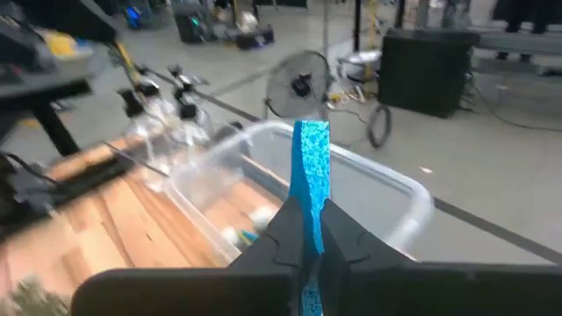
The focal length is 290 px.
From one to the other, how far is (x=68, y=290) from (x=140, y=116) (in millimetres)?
280

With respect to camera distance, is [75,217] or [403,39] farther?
[403,39]

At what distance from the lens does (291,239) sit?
0.230ft

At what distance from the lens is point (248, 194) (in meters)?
0.524

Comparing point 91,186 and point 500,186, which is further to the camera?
point 500,186

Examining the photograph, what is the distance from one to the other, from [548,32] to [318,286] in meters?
2.722

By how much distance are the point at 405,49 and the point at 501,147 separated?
93.8cm

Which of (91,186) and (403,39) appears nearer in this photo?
(91,186)

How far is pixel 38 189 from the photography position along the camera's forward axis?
0.540 m

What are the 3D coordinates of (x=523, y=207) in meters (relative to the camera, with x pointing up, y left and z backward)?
(-0.243, -1.248, -1.435)

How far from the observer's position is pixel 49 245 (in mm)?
474

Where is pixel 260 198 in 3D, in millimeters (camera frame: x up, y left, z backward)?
(-70, 32, -511)

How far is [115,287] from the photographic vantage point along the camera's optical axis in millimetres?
35

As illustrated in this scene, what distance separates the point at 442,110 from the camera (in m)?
2.160

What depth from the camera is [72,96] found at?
76.2cm

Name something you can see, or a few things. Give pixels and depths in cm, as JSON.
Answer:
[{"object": "sponge", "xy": [311, 179], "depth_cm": 9.6}]

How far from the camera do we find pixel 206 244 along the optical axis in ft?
1.451

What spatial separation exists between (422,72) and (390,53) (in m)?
0.285
